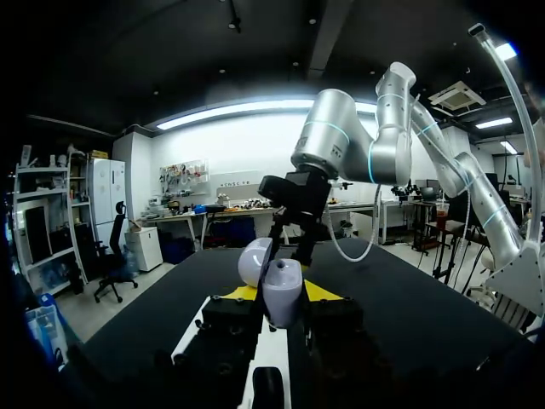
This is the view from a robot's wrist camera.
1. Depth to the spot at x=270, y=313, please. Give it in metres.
Roughly 0.100 metres.
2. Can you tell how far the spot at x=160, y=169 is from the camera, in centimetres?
Roughly 296.8 centimetres.
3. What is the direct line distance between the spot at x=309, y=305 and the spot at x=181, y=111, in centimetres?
Roughly 358.0 centimetres.
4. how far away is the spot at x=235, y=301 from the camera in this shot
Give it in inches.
Roughly 3.3 inches.
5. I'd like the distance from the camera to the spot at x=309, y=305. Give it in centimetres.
Roughly 8.3 centimetres.
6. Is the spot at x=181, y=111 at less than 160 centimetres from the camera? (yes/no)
No.
